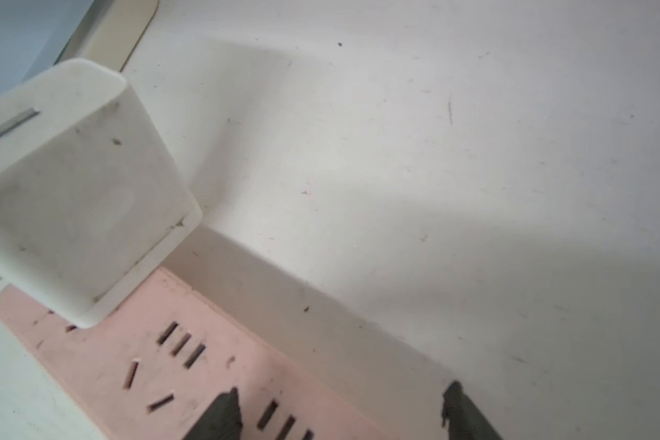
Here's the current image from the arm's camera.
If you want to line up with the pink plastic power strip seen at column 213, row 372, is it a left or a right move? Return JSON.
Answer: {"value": "left"}
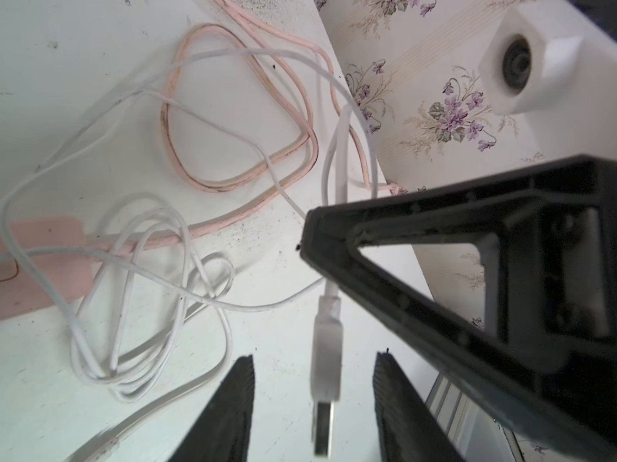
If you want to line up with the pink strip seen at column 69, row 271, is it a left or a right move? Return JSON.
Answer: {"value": "left"}
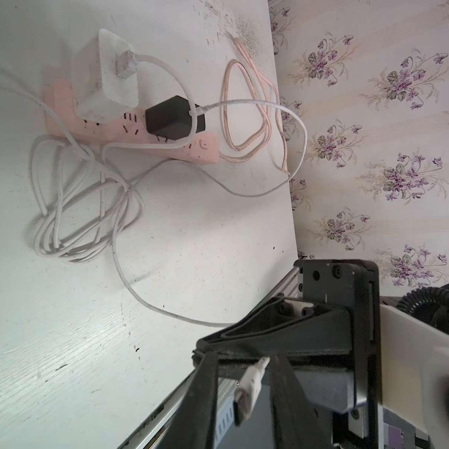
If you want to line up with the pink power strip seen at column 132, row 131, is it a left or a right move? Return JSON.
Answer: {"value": "left"}
